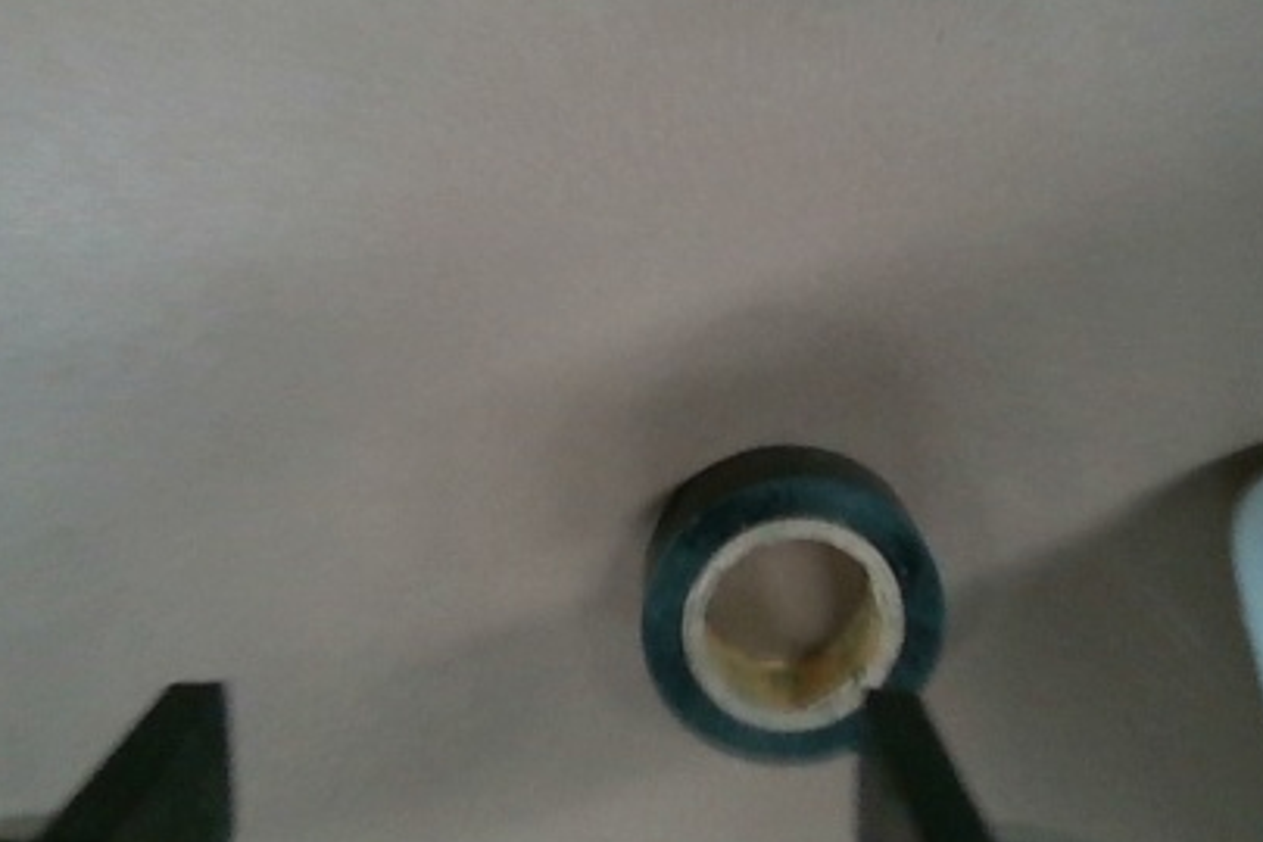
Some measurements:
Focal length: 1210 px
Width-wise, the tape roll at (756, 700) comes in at 5.0 centimeters.
